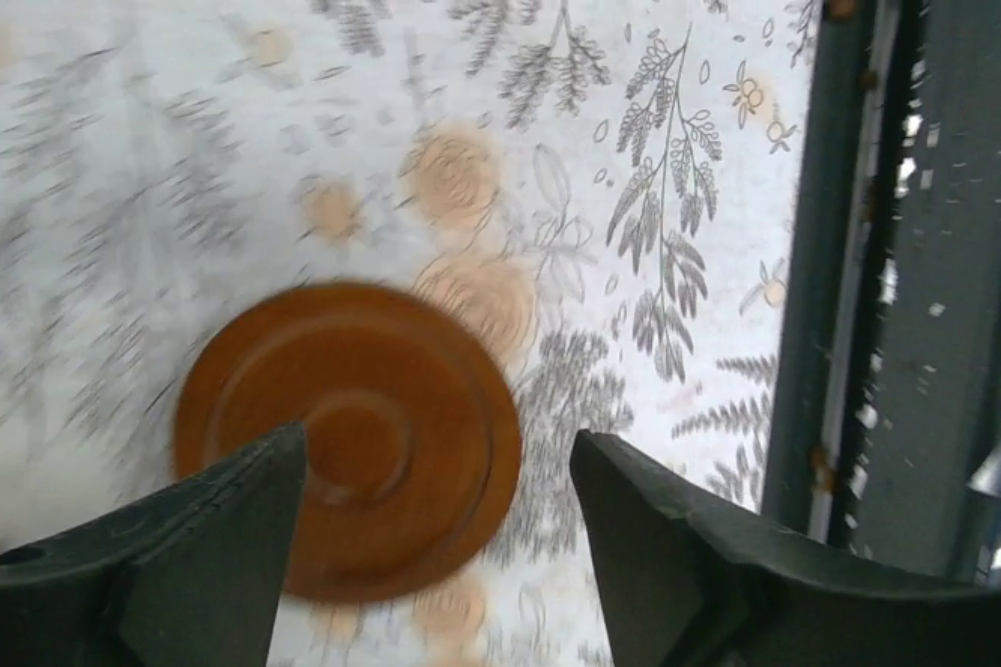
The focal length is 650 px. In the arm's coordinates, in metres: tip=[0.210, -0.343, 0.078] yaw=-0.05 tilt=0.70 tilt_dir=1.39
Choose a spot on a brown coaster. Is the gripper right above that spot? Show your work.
Brown coaster: at (343, 359)
Spot straight below the gripper: (425, 395)
Offset right in the image: about -0.026 m
Offset up in the image: about 0.013 m
Image right, in the arm's axes = (cos(yaw), sin(yaw)) = (cos(-0.05), sin(-0.05)) = (0.999, -0.050)
Image up, in the arm's axes = (-sin(yaw), cos(yaw)) = (0.050, 0.999)
Move = offset right * image right + offset up * image up = -0.026 * (0.999, -0.050) + 0.013 * (0.050, 0.999) = (-0.025, 0.014) m
New position = tip + move = (0.210, -0.343) + (-0.025, 0.014) = (0.185, -0.329) m
Distance to move = sqrt((-0.025)^2 + 0.014^2) = 0.029 m
Lined up (within 0.02 m)? 0.029 >= 0.02, so no
